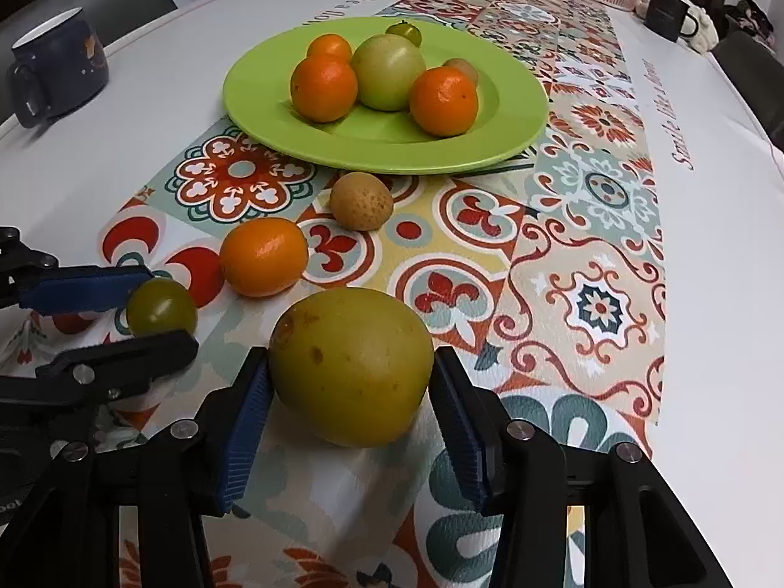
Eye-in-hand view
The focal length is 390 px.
1. Which way should the gripper drift, left or right, to steer clear of the green plate at (267, 72)?
Right.
2. To put the green plate at (267, 72) dead centre, is aiming the camera a bit more to the right the correct fix?
No.
